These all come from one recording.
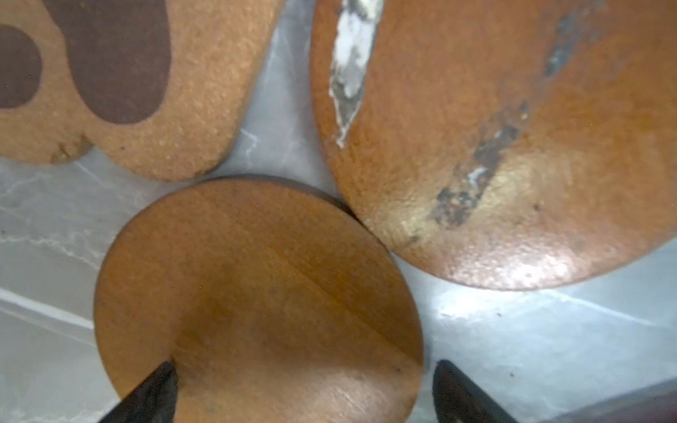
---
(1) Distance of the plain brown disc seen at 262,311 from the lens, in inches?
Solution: Close to 3.4 inches.
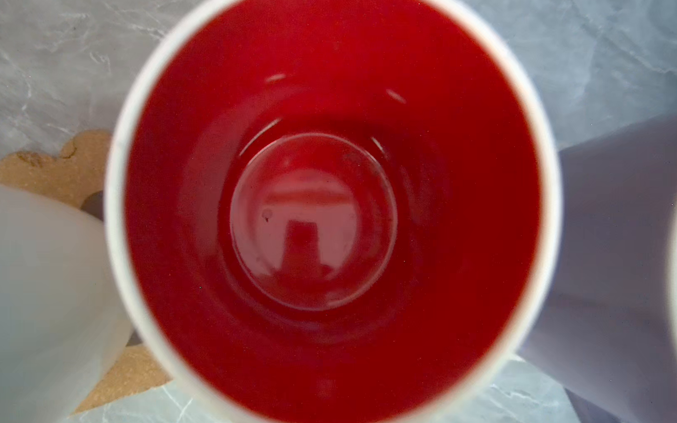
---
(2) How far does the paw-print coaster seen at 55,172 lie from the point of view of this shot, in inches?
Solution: About 4.8 inches.
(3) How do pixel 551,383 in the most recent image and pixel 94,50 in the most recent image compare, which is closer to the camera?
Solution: Pixel 94,50 in the most recent image, I think.
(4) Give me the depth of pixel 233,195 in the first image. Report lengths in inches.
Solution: It's roughly 3.0 inches from the lens.
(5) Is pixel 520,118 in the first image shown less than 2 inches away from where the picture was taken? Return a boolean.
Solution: False
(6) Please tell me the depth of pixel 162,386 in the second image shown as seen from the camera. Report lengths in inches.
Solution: 5.0 inches from the camera.
